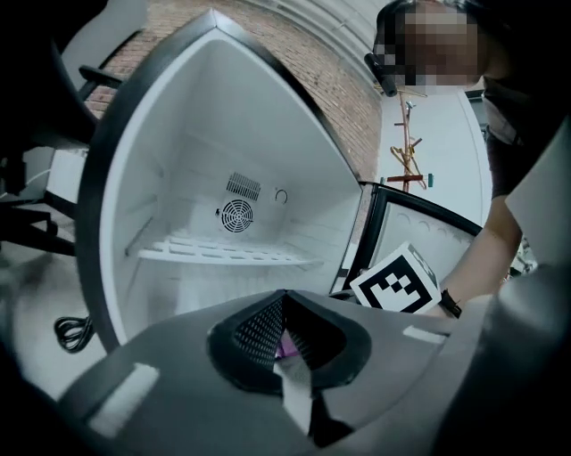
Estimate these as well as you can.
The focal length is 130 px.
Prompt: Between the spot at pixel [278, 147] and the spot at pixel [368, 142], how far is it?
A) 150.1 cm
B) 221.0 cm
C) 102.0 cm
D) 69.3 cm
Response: A) 150.1 cm

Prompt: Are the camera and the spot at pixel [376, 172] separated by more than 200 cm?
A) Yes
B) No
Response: B) No

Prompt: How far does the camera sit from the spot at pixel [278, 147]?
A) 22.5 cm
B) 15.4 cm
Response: A) 22.5 cm

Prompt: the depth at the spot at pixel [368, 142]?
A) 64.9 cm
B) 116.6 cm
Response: B) 116.6 cm

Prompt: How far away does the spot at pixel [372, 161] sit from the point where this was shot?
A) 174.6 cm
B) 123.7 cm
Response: B) 123.7 cm

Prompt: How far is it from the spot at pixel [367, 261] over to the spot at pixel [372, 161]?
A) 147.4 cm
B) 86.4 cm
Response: A) 147.4 cm

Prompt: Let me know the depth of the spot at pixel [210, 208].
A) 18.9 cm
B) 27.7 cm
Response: B) 27.7 cm

